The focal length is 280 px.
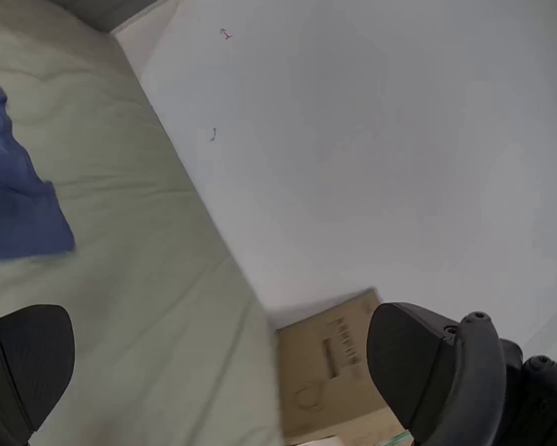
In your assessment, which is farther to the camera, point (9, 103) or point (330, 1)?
point (330, 1)

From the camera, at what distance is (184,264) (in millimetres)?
633

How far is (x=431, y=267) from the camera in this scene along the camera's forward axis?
1.27 metres

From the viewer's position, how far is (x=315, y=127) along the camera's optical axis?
3.375 ft

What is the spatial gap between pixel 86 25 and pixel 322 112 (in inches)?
36.05

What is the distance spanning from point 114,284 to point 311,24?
106.5cm

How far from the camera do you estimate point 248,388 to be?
1.994 feet

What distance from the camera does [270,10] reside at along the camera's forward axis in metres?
0.87

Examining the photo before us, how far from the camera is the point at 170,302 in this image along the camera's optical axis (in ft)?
1.65

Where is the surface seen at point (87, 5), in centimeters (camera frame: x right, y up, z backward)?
(-55.0, 64.2, -53.1)

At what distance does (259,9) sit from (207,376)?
1161 mm

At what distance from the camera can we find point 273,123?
3.327 ft

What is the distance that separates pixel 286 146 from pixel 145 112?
1.746ft

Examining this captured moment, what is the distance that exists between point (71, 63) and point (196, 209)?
57.9 centimetres

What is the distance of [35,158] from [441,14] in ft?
4.89

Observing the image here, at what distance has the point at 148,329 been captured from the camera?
1.342 feet

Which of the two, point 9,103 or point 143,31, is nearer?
point 9,103

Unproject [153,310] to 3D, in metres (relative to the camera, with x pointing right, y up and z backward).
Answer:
(-0.207, -0.158, -0.445)

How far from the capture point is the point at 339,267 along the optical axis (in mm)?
1227

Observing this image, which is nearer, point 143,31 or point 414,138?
point 143,31

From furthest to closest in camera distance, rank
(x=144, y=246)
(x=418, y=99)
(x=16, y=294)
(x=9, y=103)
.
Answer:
(x=418, y=99) → (x=144, y=246) → (x=9, y=103) → (x=16, y=294)

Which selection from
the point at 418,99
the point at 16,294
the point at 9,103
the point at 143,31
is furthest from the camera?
the point at 418,99

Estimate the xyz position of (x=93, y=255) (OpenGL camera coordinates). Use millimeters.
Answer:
(-272, -58, -364)
